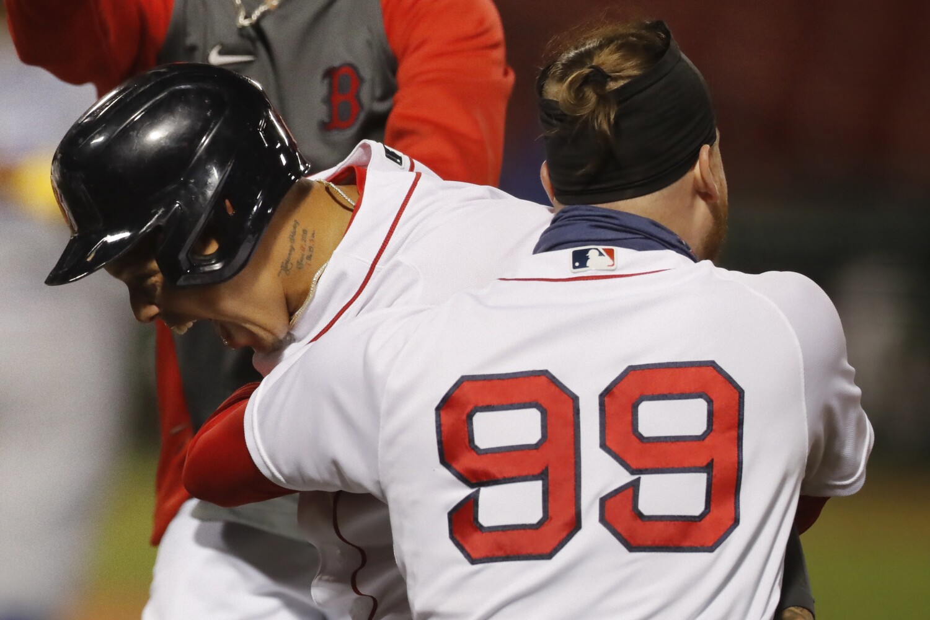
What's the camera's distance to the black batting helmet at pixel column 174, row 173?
166.1 centimeters.
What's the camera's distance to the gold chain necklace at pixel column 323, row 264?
174.7 centimeters.
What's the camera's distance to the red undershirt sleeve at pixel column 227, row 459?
161.6 centimeters.
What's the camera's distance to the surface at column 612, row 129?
156.4 centimeters.
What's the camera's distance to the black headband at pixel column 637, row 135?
156.3 centimeters.
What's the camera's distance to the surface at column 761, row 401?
146.1 centimeters.
